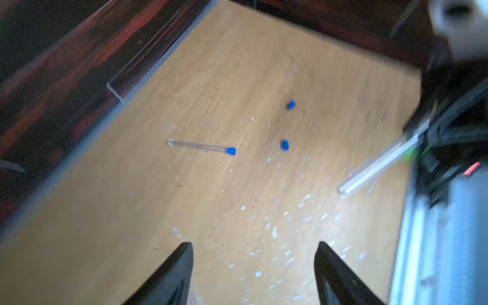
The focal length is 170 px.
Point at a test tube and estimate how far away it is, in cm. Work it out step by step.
Position in the image: (185, 144)
Edges: (167, 141), (235, 151)
Size in the image = sqrt((235 - 167)**2 + (151 - 141)**2) = 69 px
Physical size ~ 16.4 cm
Depth = focal length * physical size / size in the image = 170 * 16.4 / 69 = 40.4 cm
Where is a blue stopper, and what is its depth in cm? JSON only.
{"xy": [285, 147], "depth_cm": 41.2}
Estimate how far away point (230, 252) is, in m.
0.335
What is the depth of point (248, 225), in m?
0.354
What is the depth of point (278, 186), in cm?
38.5
